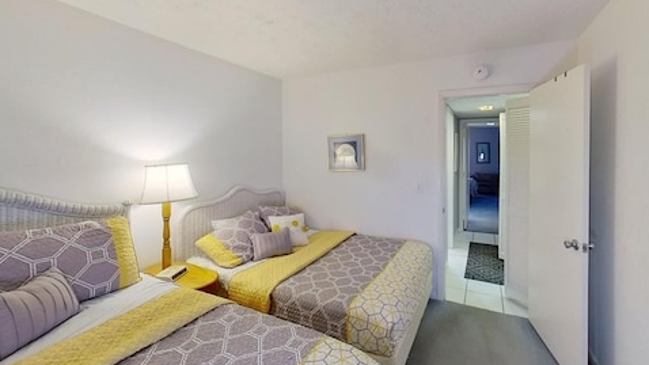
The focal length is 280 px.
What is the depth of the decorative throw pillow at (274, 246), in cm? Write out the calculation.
Opposite edges: (252, 248), (291, 241)
Real span ~ 33.5 cm
Apparent span = sqrt((291 - 252)**2 + (248 - 241)**2) = 40 px
Depth = focal length * real span / apparent span = 280 * 33.5 / 40 = 234.5 cm
